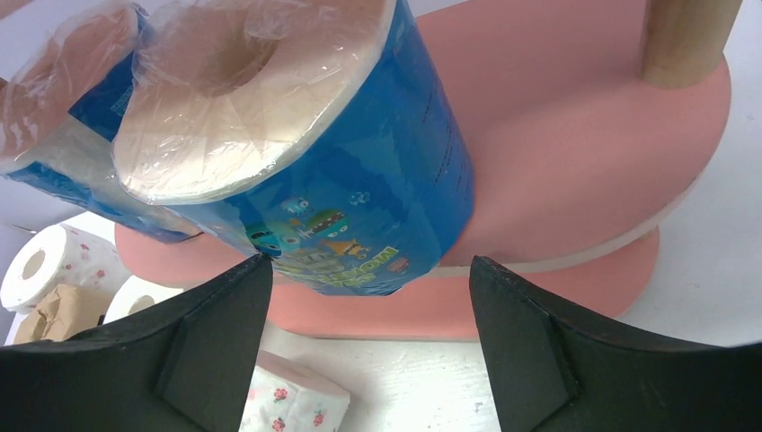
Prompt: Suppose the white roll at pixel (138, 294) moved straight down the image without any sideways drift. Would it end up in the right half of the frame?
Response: No.

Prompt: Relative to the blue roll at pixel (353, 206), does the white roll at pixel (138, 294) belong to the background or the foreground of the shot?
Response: The background.

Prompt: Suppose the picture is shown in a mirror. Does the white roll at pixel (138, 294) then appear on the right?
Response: Yes.

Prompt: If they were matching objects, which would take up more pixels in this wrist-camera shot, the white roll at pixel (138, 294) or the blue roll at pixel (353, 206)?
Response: The blue roll.

